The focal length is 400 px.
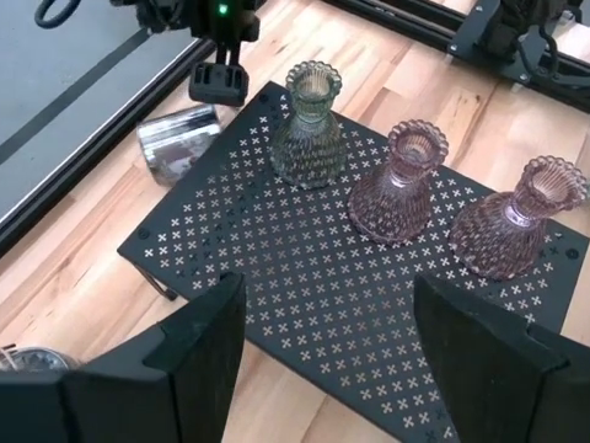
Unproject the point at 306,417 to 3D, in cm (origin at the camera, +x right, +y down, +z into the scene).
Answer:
(1.1, 19.1, 38.4)

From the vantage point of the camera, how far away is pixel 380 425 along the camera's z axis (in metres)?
0.262

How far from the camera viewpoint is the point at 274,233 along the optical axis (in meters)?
0.323

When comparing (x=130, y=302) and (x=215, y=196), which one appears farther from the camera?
(x=130, y=302)

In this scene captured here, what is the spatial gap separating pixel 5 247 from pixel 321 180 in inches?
14.90

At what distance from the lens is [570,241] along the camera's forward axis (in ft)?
1.058

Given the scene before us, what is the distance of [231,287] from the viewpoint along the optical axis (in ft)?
0.311

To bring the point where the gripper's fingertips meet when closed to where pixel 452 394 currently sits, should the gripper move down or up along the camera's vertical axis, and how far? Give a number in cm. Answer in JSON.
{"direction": "down", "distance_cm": 1.7}

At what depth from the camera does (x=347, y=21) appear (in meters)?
0.643

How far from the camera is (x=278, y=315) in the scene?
293 millimetres

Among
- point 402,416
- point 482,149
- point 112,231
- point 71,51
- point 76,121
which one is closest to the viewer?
point 402,416

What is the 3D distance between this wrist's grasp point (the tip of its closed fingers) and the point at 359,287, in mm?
201

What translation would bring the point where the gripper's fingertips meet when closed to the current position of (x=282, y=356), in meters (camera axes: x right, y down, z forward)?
(-0.020, 0.075, 0.171)

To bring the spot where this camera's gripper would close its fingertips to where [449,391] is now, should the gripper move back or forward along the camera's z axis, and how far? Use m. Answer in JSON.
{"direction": "back", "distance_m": 0.023}

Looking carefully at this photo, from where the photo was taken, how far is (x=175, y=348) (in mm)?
64

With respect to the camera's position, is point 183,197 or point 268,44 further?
point 268,44

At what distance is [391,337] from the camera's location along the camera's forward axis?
0.287 meters

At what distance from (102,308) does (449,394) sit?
1.393 feet

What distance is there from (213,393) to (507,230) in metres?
0.266

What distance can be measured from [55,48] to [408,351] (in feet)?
7.194

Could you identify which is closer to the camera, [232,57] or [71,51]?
[232,57]

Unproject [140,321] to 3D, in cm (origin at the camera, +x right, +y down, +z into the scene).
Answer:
(-16.5, 10.7, 42.5)

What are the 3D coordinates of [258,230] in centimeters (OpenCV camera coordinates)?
(-3.0, 0.8, 32.4)

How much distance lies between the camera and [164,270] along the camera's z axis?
307 mm

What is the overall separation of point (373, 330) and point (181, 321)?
236 mm

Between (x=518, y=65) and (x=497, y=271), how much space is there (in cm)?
40.3

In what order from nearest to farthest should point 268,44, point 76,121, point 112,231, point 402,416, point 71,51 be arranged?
1. point 402,416
2. point 112,231
3. point 268,44
4. point 76,121
5. point 71,51
